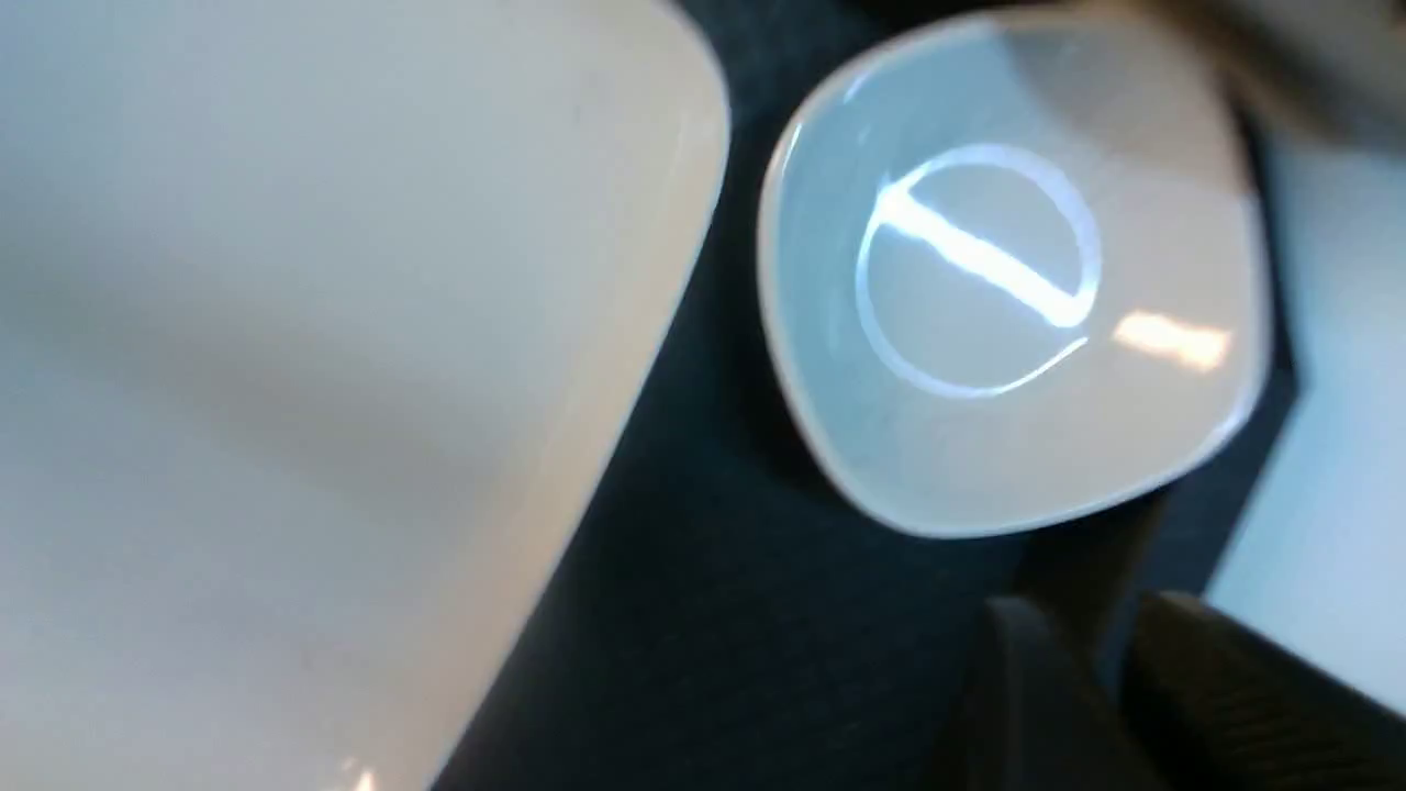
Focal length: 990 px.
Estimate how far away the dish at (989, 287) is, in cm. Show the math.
Physical size ≈ 12.7 cm
Opposite edges: (765, 333), (1256, 205)
Size in pixels = sqrt((1256 - 765)^2 + (333 - 205)^2) = 507 px
Distance from the camera = focal length * physical size / size in pixels = 990 * 12.7 / 507 = 24.8 cm
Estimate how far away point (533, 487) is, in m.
0.245
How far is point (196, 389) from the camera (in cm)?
23.3
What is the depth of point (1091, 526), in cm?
27.0
